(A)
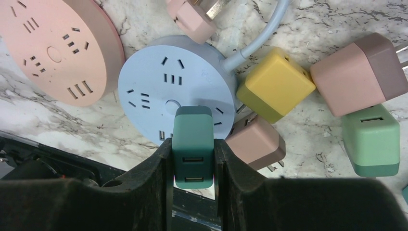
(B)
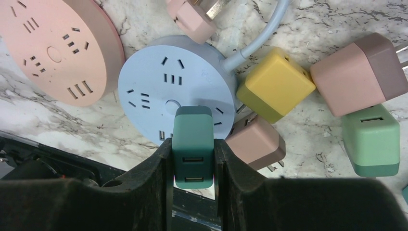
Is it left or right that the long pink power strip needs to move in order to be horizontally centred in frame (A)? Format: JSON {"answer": "right"}
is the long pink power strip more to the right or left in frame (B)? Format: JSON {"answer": "left"}
